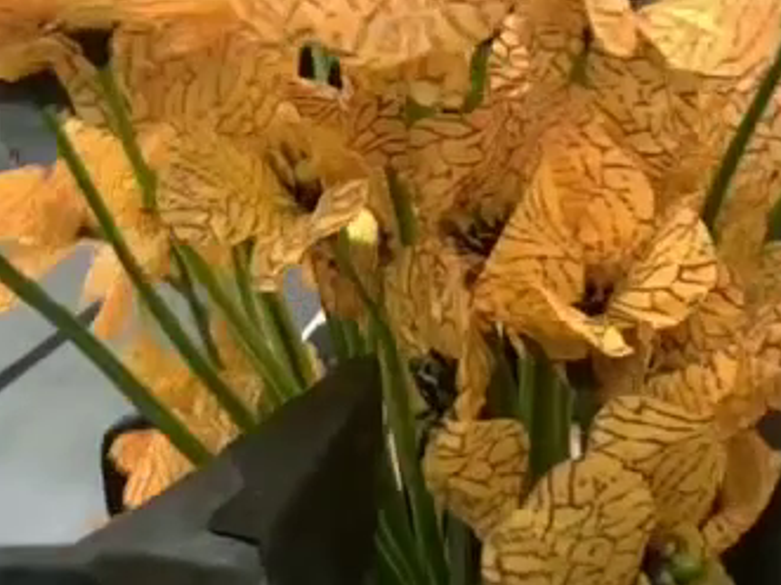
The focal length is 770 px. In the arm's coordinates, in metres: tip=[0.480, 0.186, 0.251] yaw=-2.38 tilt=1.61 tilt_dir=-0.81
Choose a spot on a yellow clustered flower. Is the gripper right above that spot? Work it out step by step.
Yellow clustered flower: pixel (364, 8)
Spot straight below the gripper: (512, 395)
Gap right in the image ~ -0.018 m
Gap up in the image ~ -0.017 m, ignoring height (the point only appears above the landing spot because of the viewpoint)
Image right, in the arm's axes = (cos(yaw), sin(yaw)) = (cos(-2.38), sin(-2.38)) = (-0.724, -0.690)
Image up, in the arm's axes = (-sin(yaw), cos(yaw)) = (0.690, -0.724)
Move = gap right * image right + gap up * image up = -0.018 * (-0.724, -0.690) + (-0.017) * (0.690, -0.724) = (0.001, 0.025) m
Goal = tip + move = (0.480, 0.186) + (0.001, 0.025) = (0.481, 0.211) m
Distance to move = sqrt(0.001**2 + 0.025**2) = 0.025 m
Lined up (within 0.02 m)? 0.025 >= 0.02, so no
